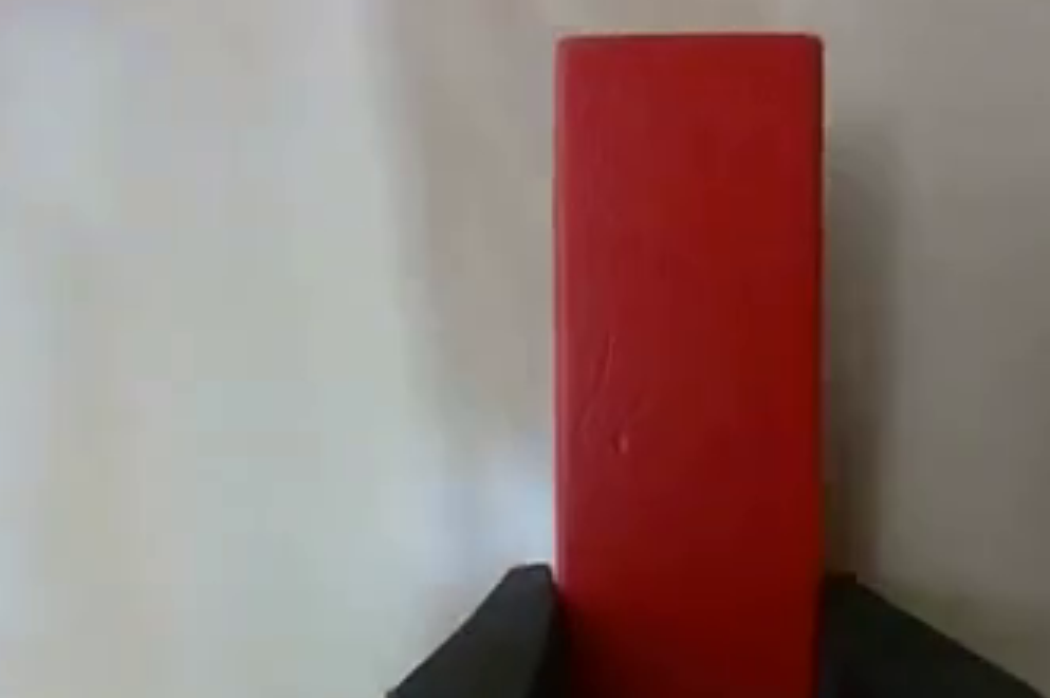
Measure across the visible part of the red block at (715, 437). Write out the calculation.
Physical size ~ 2.4 cm
Edge pixels: (556, 437), (816, 437)
Size in the image = 816 - 556 = 260 px
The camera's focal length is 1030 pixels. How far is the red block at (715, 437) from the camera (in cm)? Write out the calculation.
Distance from the camera = focal length * physical size / size in the image = 1030 * 2.4 / 260 = 9.5 cm
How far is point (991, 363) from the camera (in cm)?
11.0
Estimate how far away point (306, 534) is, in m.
0.128
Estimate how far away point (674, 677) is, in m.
0.096
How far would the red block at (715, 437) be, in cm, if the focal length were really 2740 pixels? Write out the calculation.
Distance from the camera = focal length * physical size / size in the image = 2740 * 2.4 / 260 = 25.3 cm
